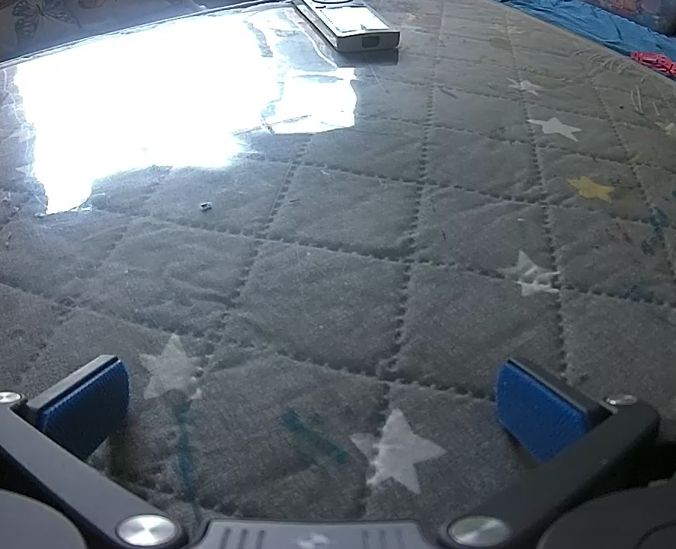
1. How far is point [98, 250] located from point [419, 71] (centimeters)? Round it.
Best guess: 21 cm.
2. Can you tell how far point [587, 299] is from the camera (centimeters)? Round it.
About 17 cm from the camera.
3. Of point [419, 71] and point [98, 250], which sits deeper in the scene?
It would be point [419, 71].
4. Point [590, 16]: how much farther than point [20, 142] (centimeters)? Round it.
It's 126 cm farther away.
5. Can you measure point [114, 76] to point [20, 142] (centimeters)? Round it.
That's roughly 8 cm.
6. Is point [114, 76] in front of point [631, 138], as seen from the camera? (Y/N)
N
